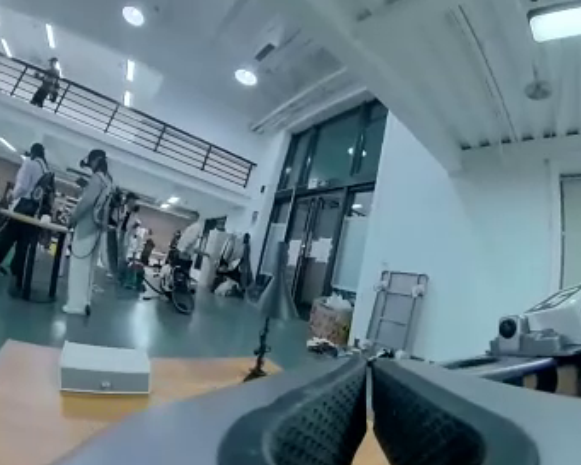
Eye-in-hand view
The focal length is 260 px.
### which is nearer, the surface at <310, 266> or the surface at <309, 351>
the surface at <309, 351>

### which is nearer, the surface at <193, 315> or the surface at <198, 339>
the surface at <198, 339>

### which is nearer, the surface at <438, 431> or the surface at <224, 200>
the surface at <438, 431>

